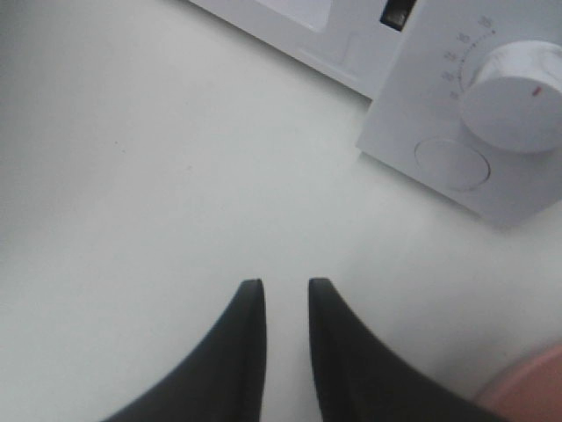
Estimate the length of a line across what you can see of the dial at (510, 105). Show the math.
Real size ≈ 3.8 cm
Opposite edges: (510, 42), (510, 150)
Size in pixels = 150 - 42 = 108 px
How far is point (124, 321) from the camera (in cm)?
21.2
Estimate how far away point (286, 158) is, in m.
0.254
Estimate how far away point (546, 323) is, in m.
0.230
